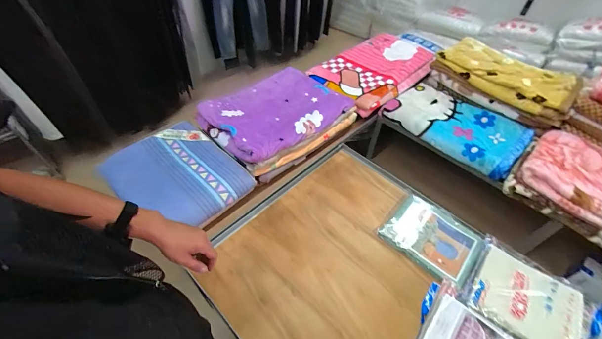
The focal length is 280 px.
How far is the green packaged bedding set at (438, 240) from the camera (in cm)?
111.8
